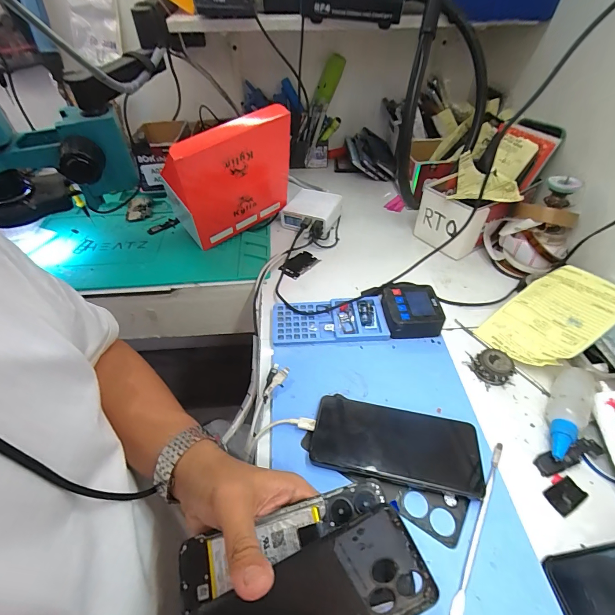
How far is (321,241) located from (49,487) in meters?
0.469

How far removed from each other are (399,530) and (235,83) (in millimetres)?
863

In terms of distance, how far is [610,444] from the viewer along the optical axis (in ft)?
1.129

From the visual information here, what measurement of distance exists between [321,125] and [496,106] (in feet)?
1.141

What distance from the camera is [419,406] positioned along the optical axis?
0.375m

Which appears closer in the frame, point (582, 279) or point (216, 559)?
point (216, 559)

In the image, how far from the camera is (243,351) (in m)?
1.302

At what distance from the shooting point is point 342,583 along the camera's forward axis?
8.71 inches

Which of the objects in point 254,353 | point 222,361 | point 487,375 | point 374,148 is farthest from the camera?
point 222,361

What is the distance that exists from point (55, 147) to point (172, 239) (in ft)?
0.665

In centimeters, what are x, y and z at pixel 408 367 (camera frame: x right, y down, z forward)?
(12.3, 7.2, 41.4)

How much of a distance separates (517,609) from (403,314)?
28.2 centimetres

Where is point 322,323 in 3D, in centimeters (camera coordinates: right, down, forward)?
(2.0, 2.1, 45.5)

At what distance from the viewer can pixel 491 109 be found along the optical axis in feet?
2.238

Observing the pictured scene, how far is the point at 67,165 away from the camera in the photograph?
0.439m

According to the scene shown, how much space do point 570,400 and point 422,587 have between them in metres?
0.256

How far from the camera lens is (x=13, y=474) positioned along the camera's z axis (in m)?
0.200

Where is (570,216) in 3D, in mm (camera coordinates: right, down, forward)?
(390, -134, 506)

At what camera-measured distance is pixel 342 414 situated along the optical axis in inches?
14.41

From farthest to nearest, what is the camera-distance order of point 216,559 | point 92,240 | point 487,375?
1. point 92,240
2. point 487,375
3. point 216,559

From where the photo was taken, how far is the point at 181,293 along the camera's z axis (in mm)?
532

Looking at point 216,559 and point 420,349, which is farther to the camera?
point 420,349

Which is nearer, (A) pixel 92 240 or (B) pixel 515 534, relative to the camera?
(B) pixel 515 534
